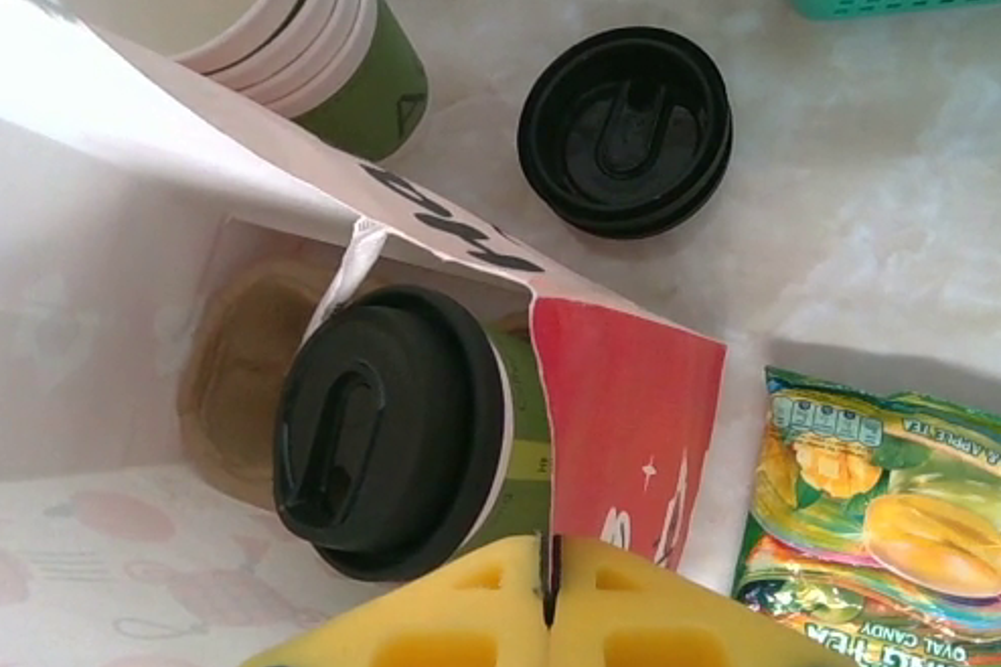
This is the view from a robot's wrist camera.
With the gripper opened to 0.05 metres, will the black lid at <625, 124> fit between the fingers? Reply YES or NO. NO
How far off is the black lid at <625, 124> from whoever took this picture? It's about 13.7 inches away.
